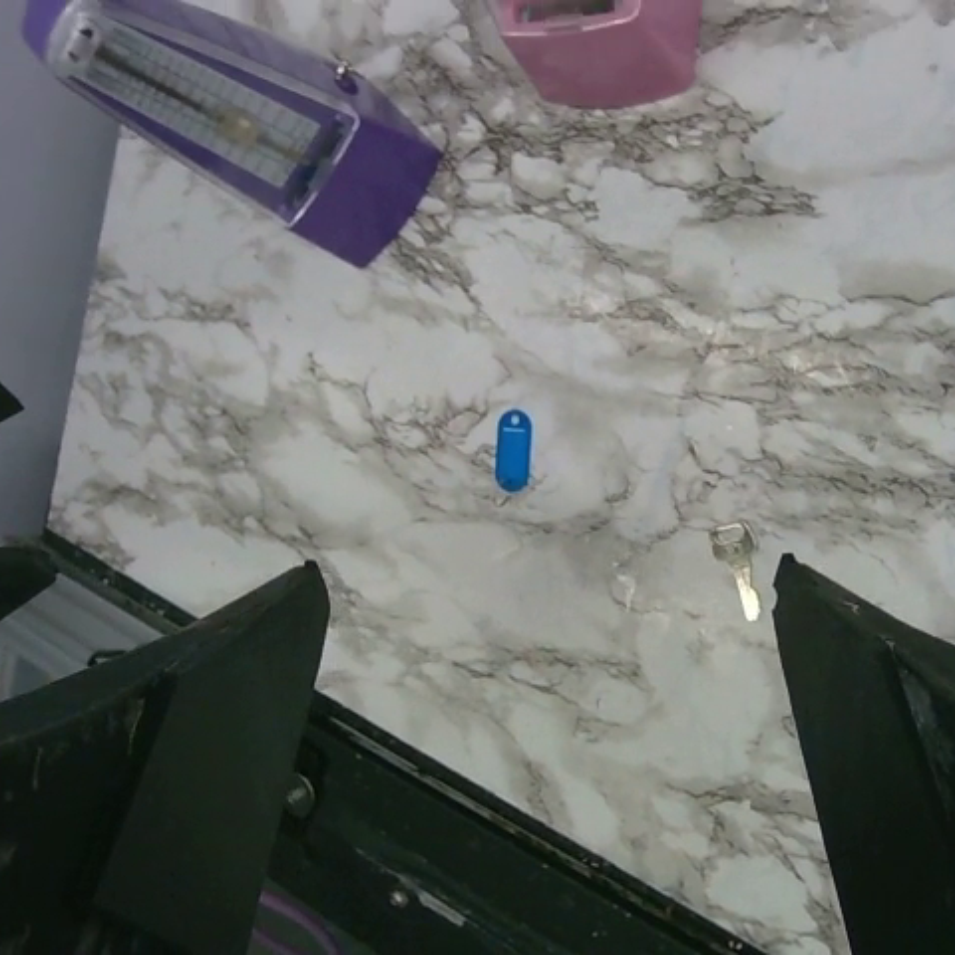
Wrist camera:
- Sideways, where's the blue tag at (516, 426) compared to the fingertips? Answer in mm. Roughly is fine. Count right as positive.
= -30
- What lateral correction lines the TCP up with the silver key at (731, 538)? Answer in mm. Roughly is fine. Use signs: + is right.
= 88
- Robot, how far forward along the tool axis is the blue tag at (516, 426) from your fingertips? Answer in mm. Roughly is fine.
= 247
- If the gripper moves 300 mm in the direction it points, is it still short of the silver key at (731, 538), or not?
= no
